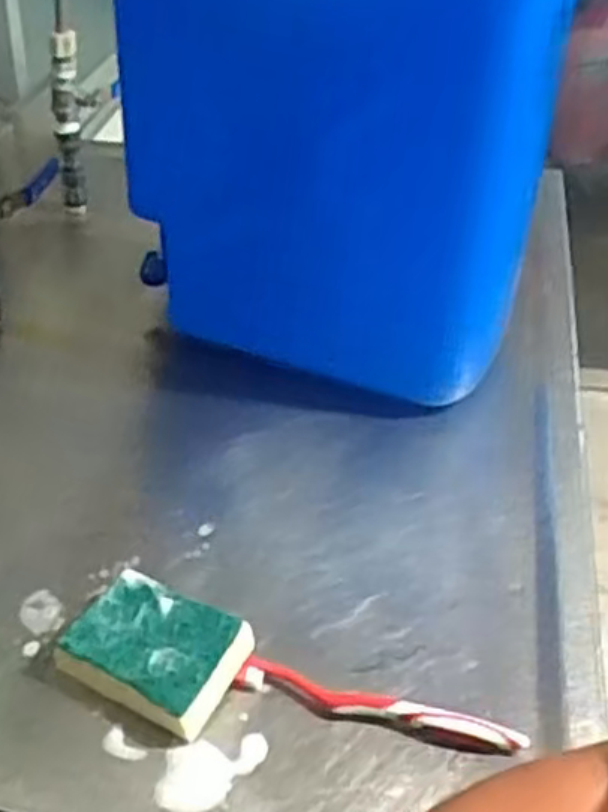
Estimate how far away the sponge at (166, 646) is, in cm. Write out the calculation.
Edge pixels: (84, 608), (230, 689)
Actual span: about 10.2 cm
Span in pixels = sqrt((230 - 84)^2 + (689 - 608)^2) = 167 px
Focal length: about 980 px
Distance = focal length * actual span / span in pixels = 980 * 10.2 / 167 = 59.9 cm
